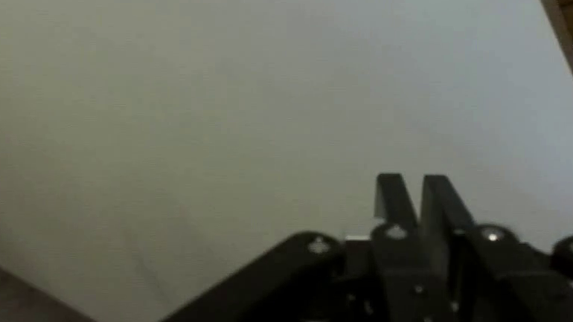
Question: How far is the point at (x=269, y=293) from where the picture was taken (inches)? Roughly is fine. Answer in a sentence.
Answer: That's 4in.

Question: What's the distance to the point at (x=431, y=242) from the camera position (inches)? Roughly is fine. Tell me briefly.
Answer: About 6in.

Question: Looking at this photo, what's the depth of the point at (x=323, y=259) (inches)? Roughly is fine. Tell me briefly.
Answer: Depth: 5in.

